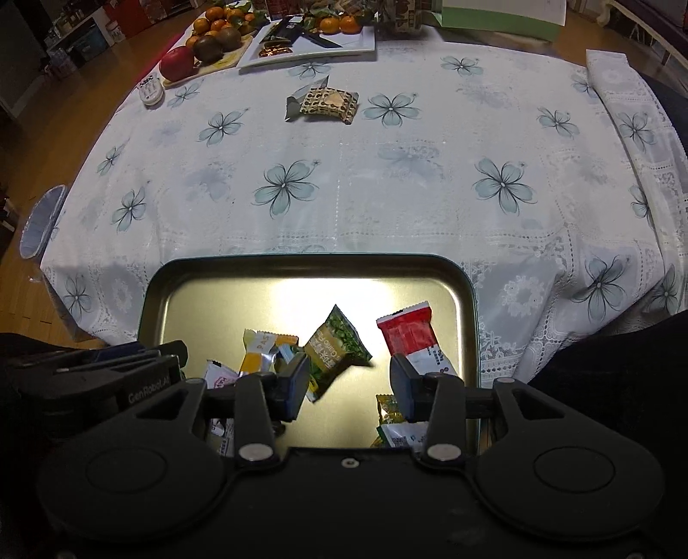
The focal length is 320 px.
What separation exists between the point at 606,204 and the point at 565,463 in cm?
39.7

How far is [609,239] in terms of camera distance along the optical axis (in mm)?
282

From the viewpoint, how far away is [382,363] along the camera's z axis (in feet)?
0.861

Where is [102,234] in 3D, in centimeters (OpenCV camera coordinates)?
(-36.7, -7.3, 36.2)

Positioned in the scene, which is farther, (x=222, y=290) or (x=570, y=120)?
(x=570, y=120)

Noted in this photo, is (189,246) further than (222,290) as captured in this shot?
Yes

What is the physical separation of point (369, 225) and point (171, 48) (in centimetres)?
85.4

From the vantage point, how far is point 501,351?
0.853 ft

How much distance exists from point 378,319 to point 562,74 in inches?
22.26

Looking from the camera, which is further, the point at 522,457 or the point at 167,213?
the point at 167,213

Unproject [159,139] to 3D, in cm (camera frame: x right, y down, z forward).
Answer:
(-32.1, -24.1, 42.2)

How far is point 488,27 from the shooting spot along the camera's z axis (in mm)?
407

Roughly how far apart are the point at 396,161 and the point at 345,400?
0.851 ft

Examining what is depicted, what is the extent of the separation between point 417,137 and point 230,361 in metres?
0.325

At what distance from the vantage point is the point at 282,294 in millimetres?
293

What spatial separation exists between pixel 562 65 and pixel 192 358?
757mm

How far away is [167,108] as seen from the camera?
45.6cm

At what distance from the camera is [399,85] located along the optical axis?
1.318 ft

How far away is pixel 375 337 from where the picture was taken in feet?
0.889

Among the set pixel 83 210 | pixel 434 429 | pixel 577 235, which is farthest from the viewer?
pixel 83 210

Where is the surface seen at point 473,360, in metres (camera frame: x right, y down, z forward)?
(0.096, 0.061, 0.237)

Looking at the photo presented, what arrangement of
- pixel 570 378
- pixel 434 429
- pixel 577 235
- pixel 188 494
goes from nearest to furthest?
pixel 188 494, pixel 434 429, pixel 570 378, pixel 577 235

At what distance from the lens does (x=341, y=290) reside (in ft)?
0.948
